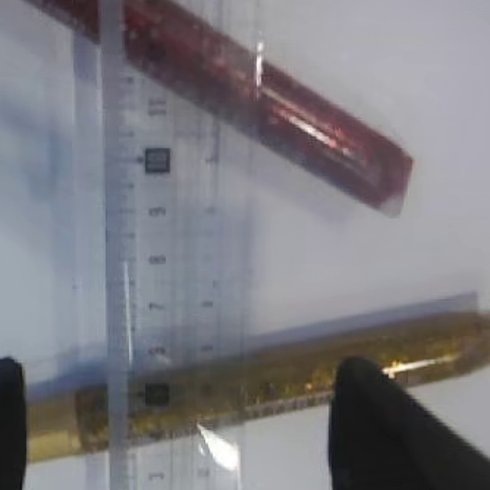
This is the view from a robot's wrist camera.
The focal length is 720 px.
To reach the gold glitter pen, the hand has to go right.
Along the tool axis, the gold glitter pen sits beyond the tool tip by 3.6 cm.
